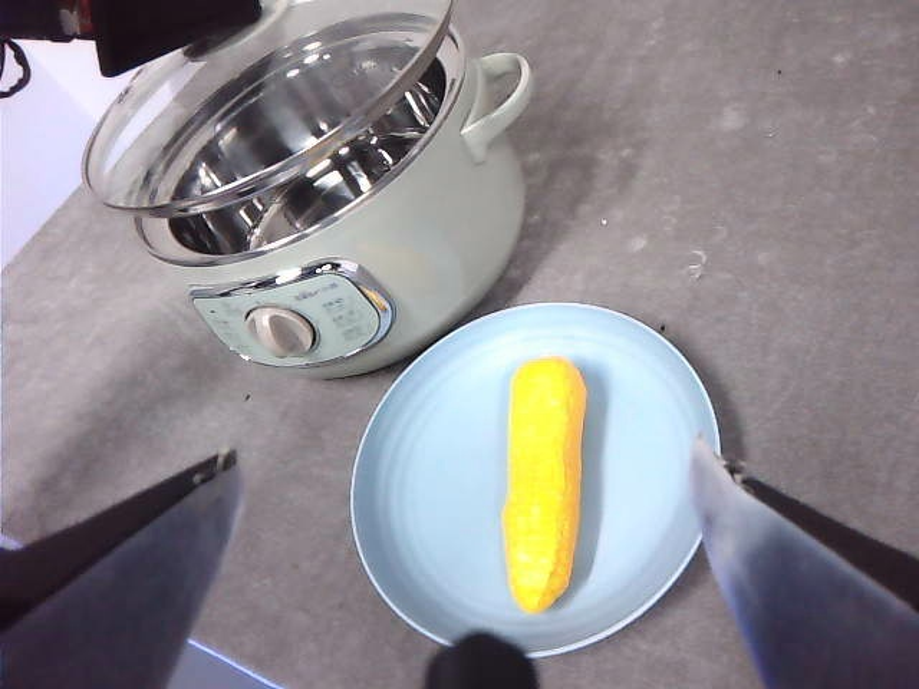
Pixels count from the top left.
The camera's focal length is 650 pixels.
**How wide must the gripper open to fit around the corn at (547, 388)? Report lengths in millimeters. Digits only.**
35

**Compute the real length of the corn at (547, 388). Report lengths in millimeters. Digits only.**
128

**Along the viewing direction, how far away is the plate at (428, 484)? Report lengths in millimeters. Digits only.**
374

